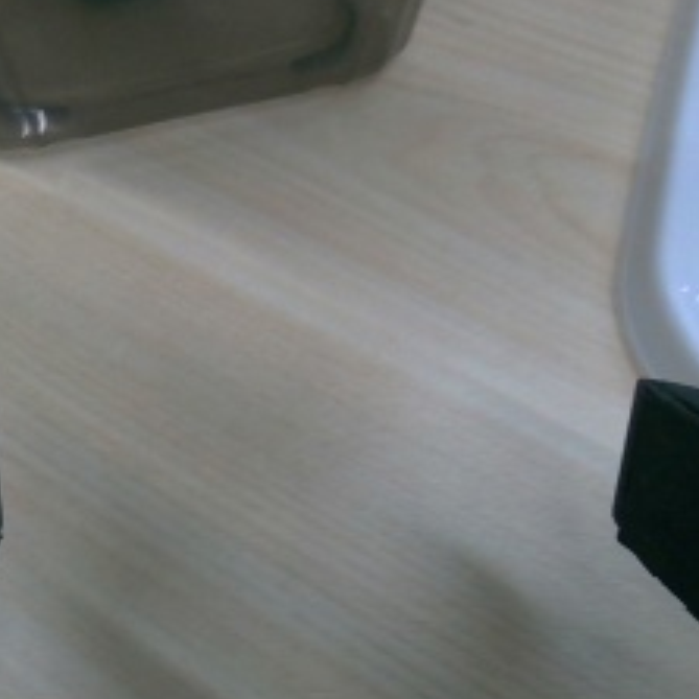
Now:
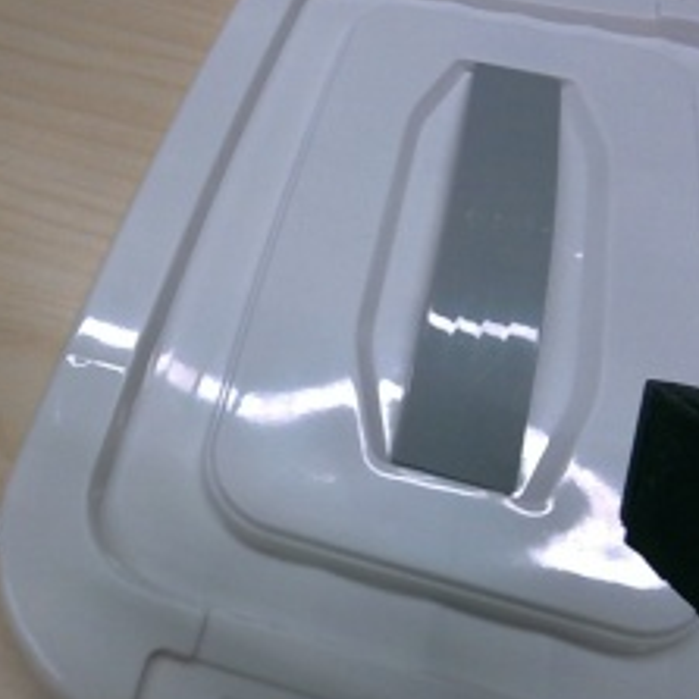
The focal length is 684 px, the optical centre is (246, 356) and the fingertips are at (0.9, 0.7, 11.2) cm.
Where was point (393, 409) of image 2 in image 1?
out of view
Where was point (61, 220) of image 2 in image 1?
[587, 61]
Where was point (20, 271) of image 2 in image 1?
[560, 97]
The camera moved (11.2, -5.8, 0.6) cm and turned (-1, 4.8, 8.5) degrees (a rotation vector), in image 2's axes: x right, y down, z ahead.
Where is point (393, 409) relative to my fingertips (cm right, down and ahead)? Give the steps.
Match in image 1: out of view, so can't triangulate
Estimated depth ≈ 14.3 cm
Right of the camera = (x - centre x) · depth / focal length = (393 - 246) · 14.3 / 684 = 3.1 cm
Down from the camera = (y - centre y) · depth / focal length = (409 - 356) · 14.3 / 684 = 1.1 cm
Offset = (right, down, depth) - fingertips = (3.1, 1.1, 14.3) - (0.9, 0.7, 11.2) = (2.2, 0.4, 3.1) cm
Would the fingertips close on that exact spot? no
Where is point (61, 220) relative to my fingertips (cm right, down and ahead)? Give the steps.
Match in image 1: (587, 61)
Lens distortion: small
Corrected for the turn = (587, 61) rotated by (1, -4.8, -8.5) degrees = (475, 15)
Parallax in x = 475 - 61 = 414 px
Pixels from centre = 475 - 246 = 229 px
Depth = (focal length · move right - pixels from centre · move ahead) / parallax = (684 · 11.2 - 229 · 0.6) / 414 = (7660.8 - 137.4) / 414 = 7523.4 / 414 = 18.2 cm
Right of the camera = (x - centre x) · depth / focal length = (61 - 246) · 18.2 / 684 = -4.9 cm
Down from the camera = (y - centre y) · depth / focal length = (220 - 356) · 18.2 / 684 = -3.6 cm
Offset = (right, down, depth) - fingertips = (-4.9, -3.6, 18.2) - (0.9, 0.7, 11.2) = (-5.8, -4.3, 7.0) cm
Would the fingertips close on that exact spot? no
